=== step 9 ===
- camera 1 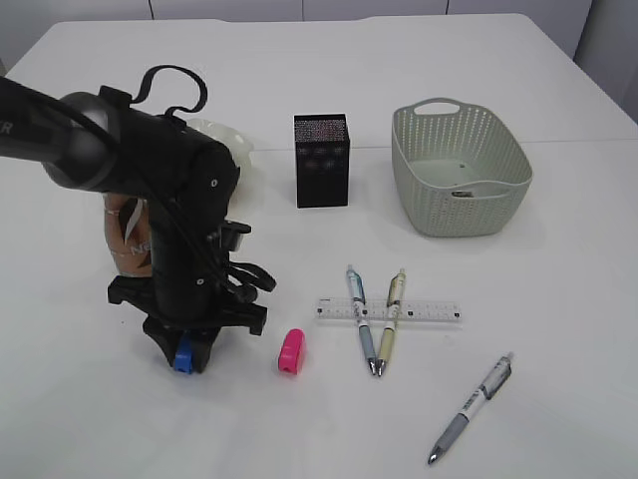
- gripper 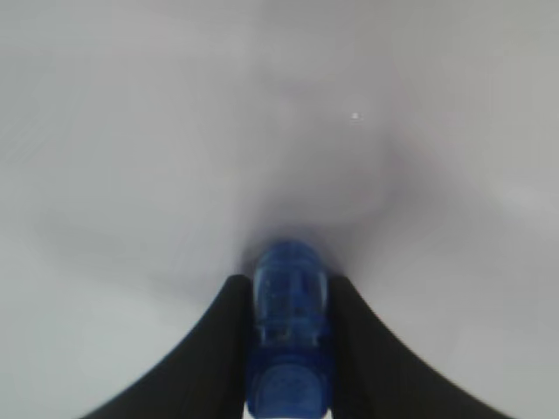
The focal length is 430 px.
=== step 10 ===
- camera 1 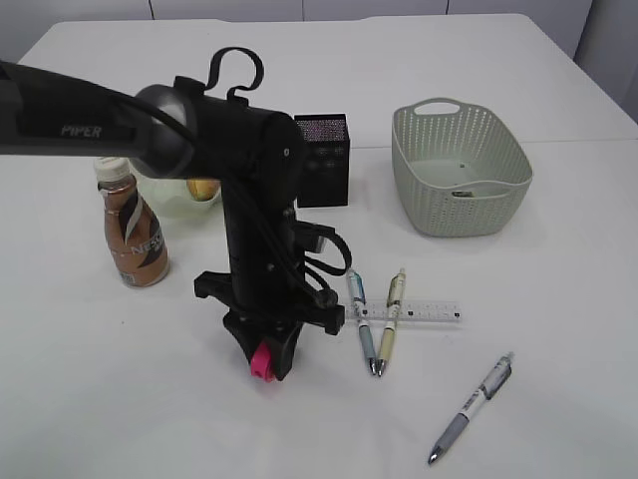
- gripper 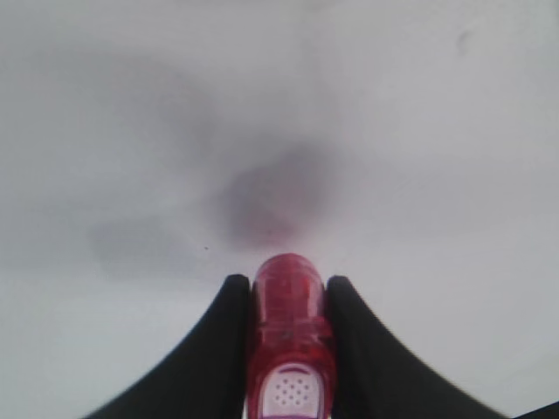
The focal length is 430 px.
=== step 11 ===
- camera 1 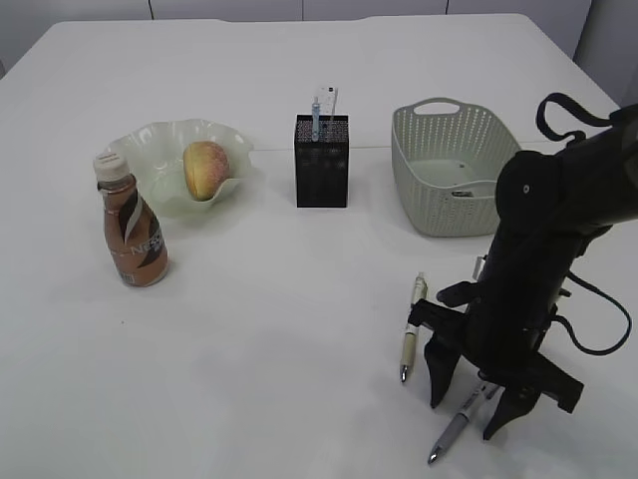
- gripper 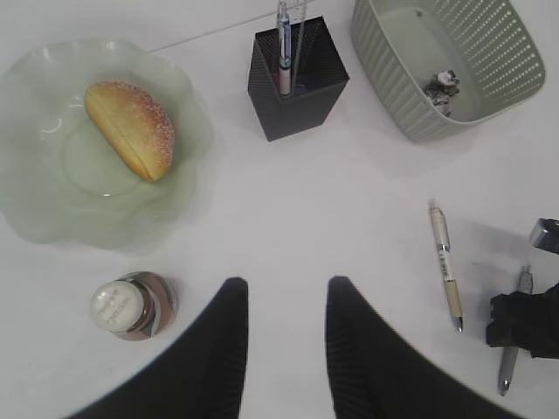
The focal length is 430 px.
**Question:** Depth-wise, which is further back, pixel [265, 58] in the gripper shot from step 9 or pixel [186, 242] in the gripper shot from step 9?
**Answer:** pixel [186, 242] in the gripper shot from step 9

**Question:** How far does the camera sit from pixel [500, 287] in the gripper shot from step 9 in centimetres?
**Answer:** ~11.4 cm

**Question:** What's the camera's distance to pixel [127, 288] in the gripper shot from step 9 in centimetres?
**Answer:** ~12.9 cm

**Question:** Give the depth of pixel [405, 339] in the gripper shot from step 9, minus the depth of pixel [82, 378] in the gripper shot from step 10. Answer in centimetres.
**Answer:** -2.2 cm

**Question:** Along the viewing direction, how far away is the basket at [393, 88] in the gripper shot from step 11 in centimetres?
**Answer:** ~47.4 cm

